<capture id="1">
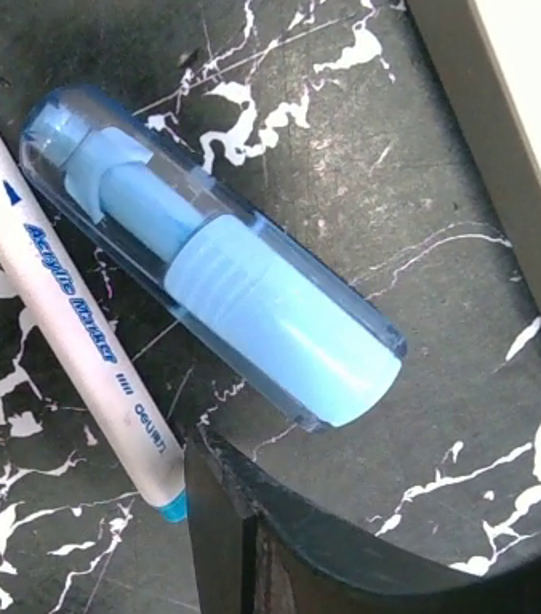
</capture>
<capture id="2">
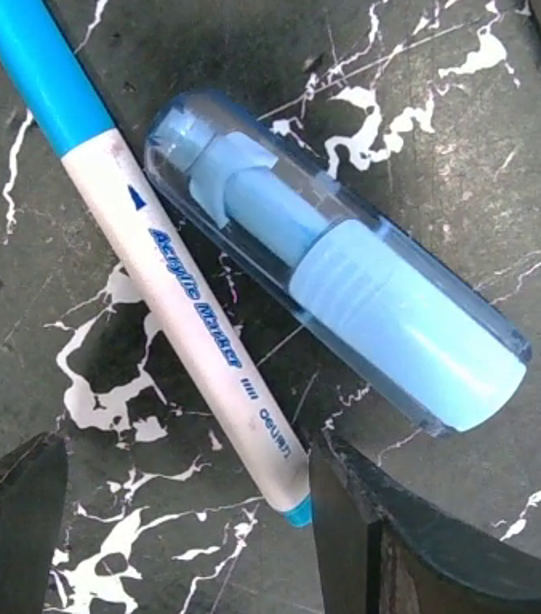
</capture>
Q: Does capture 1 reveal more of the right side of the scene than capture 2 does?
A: Yes
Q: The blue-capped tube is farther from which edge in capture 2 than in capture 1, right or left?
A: Left
